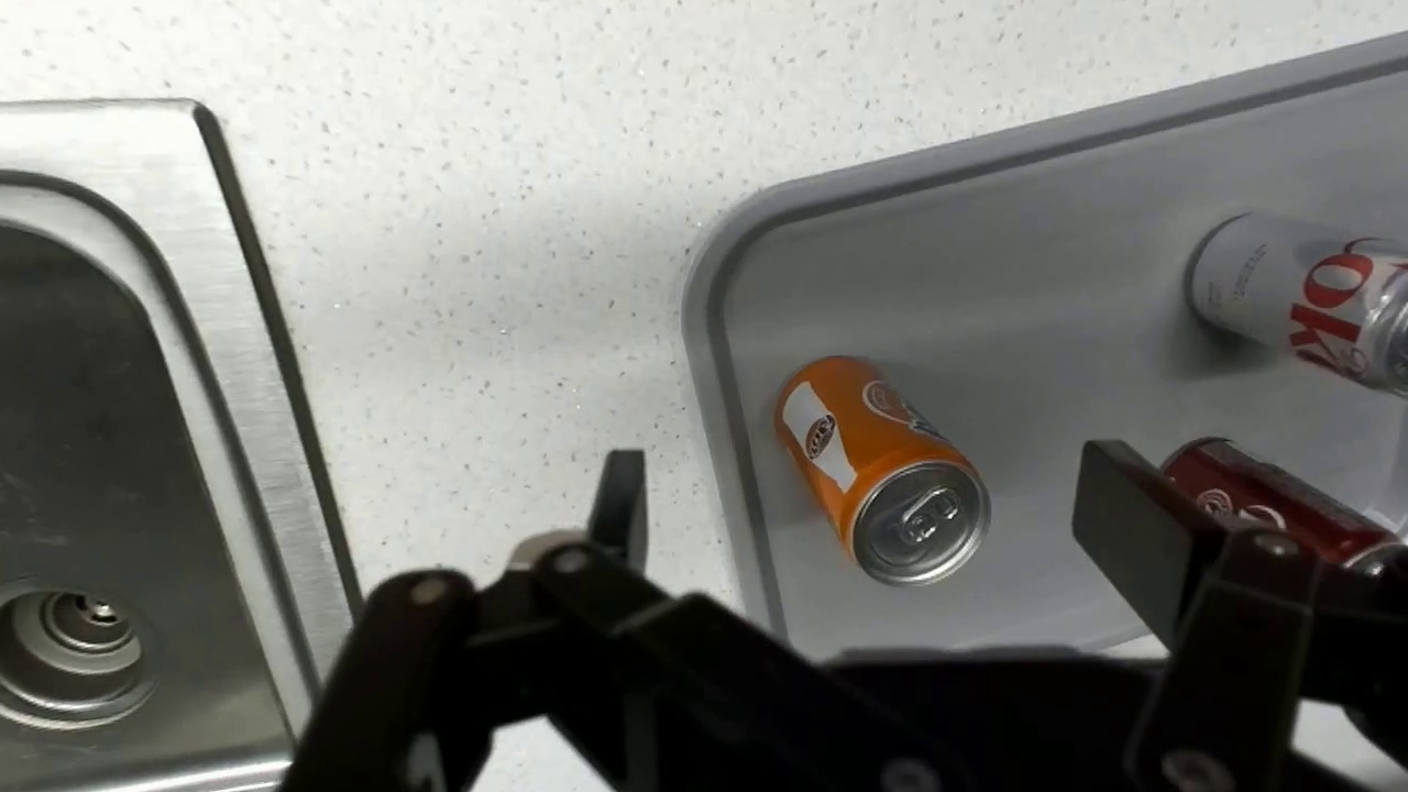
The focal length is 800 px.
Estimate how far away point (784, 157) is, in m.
0.338
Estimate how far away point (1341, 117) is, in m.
0.379
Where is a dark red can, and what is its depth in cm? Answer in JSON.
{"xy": [1266, 495], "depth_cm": 38.7}
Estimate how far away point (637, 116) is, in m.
0.320
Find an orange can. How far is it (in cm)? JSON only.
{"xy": [868, 473], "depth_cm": 29.0}
